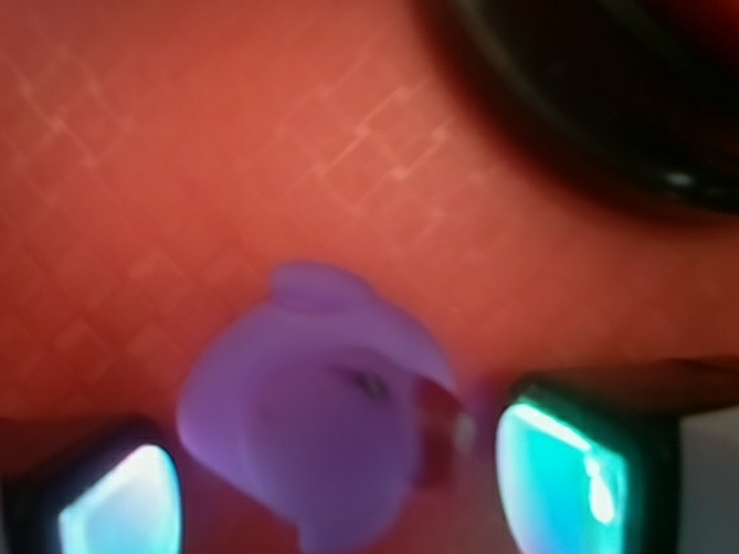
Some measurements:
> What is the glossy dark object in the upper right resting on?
It is resting on a red surface with a woven-looking pattern.
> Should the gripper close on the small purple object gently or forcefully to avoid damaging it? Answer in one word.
Gently
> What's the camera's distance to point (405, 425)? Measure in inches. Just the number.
2.5
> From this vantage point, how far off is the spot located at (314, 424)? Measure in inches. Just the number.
2.4
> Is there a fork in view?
No, there is no fork in view.
